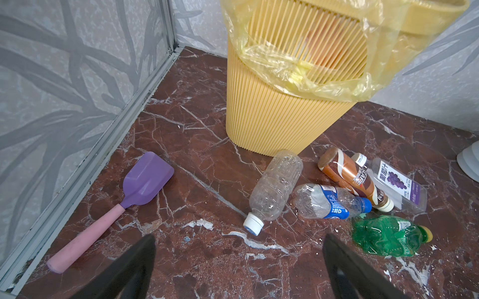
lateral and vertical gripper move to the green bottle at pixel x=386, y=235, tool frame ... 10.5 inches to the right; 7.0 inches down
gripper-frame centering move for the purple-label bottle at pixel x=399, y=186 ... 14.1 inches to the right; 5.8 inches down
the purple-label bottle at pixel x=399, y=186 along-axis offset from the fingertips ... 9.0 inches
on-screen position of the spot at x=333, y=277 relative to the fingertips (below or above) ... below
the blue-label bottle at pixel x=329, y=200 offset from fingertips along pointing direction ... 7.0 inches
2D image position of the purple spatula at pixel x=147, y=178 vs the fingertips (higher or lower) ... higher
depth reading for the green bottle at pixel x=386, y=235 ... 11.8 inches
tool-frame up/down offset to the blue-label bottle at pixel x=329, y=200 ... 5.4 inches down
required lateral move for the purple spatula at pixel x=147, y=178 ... left
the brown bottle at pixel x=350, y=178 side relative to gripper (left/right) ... right
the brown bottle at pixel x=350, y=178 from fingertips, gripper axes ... 9.2 inches to the right; 4.7 inches down; 8.7 inches forward
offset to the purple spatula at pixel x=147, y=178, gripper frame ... 6.6 inches to the left; 3.9 inches down; 7.8 inches forward
